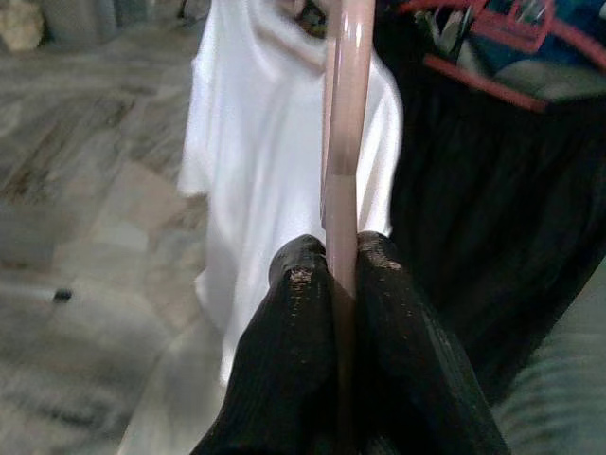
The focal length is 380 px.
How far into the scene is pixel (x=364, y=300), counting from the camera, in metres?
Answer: 0.069 m.
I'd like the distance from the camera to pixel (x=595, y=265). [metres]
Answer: 0.372 m.
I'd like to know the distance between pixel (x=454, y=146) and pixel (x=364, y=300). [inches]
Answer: 16.2 in.
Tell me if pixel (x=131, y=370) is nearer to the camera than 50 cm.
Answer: No.
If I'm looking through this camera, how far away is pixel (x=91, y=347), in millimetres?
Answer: 871 mm.
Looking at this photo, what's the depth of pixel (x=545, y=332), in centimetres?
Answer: 42.7 cm.
